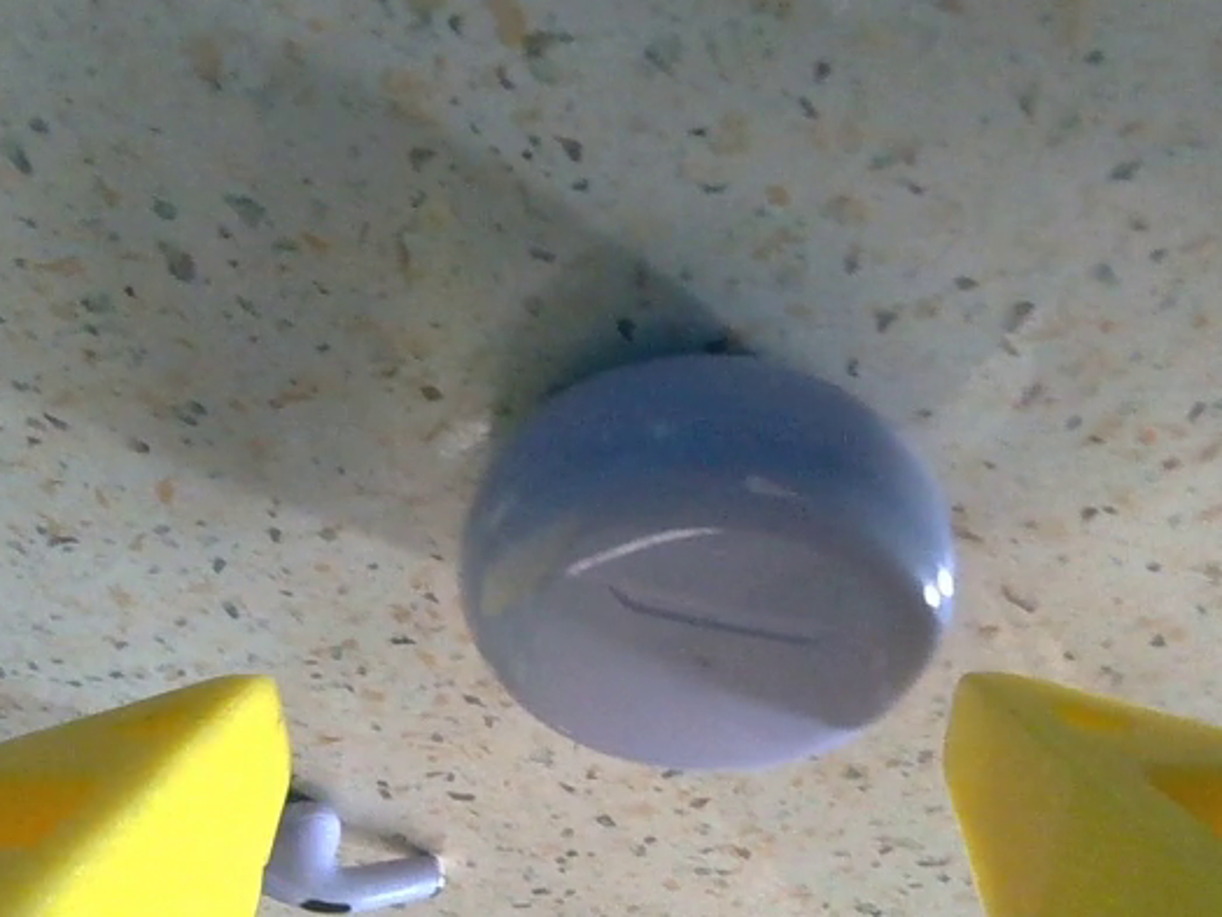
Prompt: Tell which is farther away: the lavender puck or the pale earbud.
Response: the pale earbud

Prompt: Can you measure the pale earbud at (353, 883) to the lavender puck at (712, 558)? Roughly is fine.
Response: 96 mm

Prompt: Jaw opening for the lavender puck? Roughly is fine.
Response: 47 mm

